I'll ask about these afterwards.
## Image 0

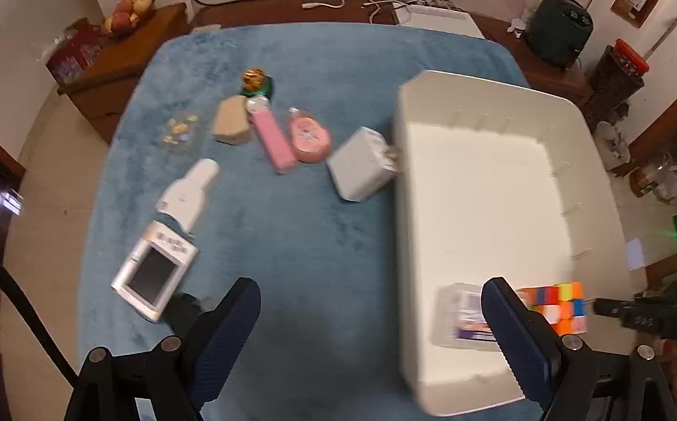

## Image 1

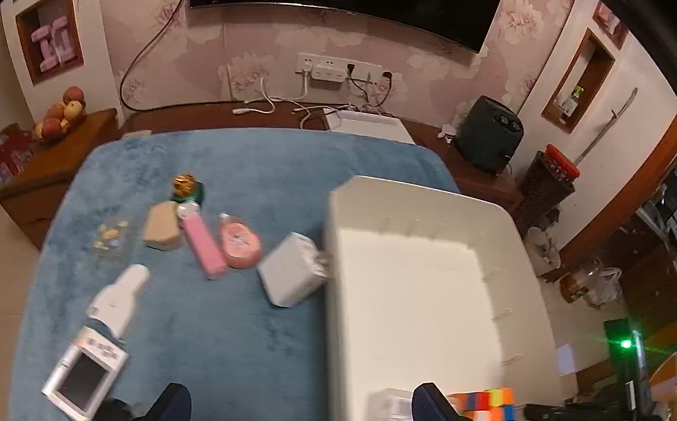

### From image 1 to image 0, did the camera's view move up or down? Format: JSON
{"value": "down"}

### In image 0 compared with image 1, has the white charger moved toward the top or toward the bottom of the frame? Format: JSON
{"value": "toward the top"}

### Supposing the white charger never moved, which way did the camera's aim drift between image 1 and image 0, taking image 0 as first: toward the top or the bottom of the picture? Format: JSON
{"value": "the top"}

